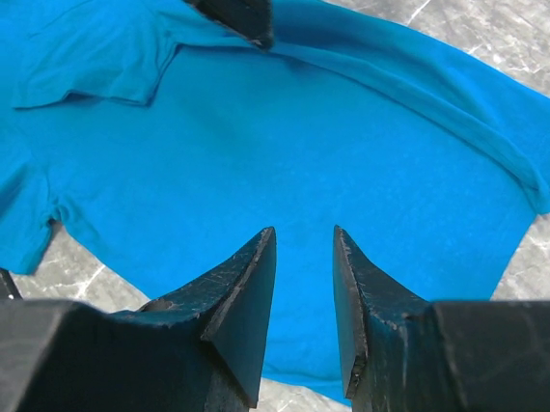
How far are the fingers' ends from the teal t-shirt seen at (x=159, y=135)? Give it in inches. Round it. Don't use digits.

Eleven inches.

